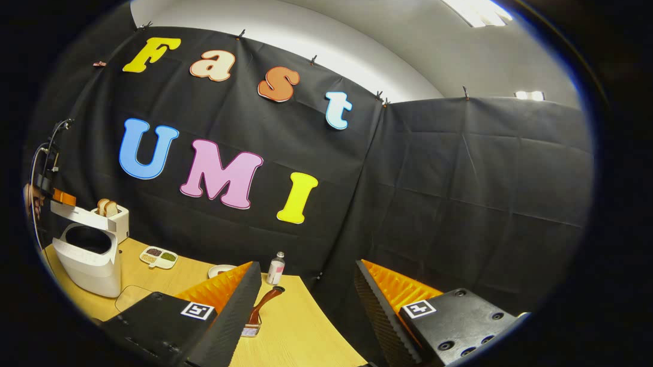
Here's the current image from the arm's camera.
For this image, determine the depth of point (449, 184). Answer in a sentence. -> Point (449, 184) has a depth from the camera of 785 mm.
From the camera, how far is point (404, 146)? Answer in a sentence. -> The distance between the camera and point (404, 146) comes out to 1067 mm.
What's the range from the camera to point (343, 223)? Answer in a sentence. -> Point (343, 223) sits 1158 mm from the camera.
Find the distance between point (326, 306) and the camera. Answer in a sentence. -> The z-distance from the camera to point (326, 306) is 945 mm.
